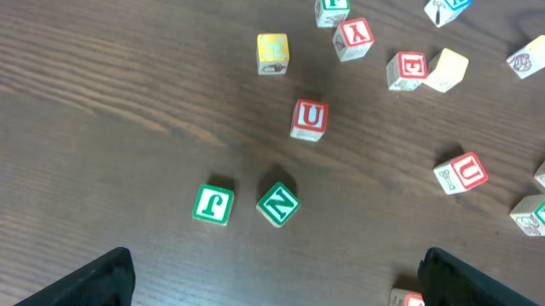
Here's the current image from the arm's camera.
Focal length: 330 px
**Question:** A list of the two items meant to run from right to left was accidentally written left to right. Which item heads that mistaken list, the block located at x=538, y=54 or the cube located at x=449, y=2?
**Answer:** the cube

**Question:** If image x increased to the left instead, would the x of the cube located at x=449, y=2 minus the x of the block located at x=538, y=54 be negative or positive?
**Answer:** positive

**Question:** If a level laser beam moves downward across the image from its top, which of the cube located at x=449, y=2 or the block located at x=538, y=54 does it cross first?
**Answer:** the cube

